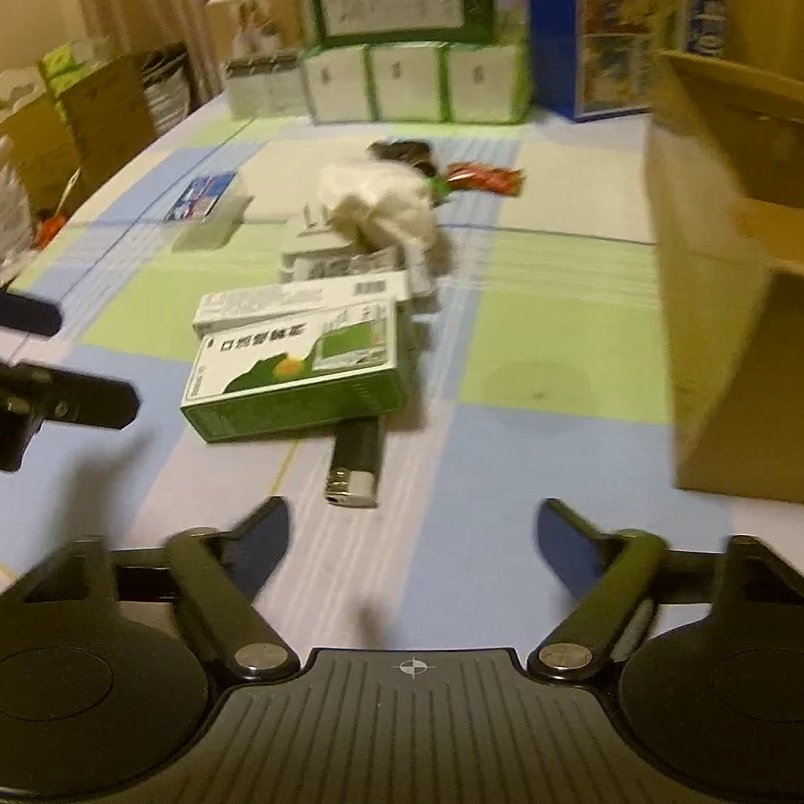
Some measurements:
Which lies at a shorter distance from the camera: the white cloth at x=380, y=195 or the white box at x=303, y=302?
the white box

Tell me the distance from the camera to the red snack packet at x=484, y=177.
about 41.8 cm

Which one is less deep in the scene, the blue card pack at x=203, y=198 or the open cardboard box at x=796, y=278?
the open cardboard box

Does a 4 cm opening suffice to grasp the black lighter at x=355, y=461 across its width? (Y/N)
Y

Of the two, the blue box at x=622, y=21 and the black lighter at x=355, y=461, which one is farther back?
the blue box

